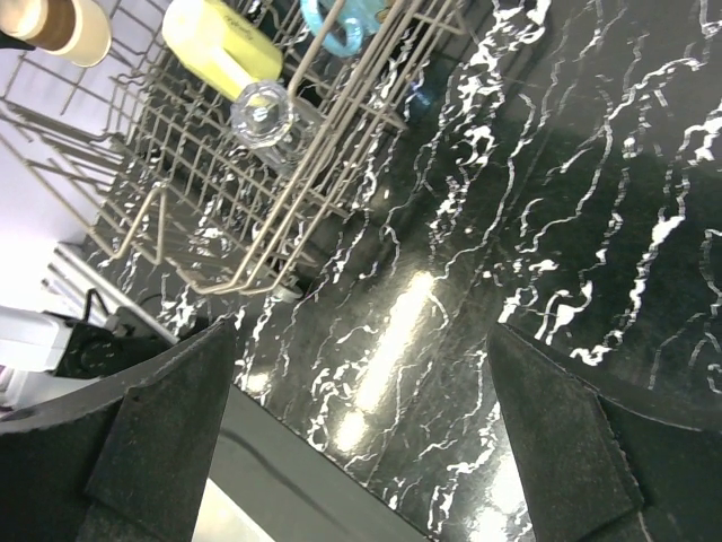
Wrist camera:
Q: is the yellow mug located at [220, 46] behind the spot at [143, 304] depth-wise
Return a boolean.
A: False
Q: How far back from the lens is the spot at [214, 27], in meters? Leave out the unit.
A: 0.445
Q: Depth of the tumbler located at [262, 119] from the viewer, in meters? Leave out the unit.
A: 0.417
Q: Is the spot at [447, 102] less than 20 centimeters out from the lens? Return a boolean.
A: False
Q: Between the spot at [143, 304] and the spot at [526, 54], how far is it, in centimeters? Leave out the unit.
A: 59.0
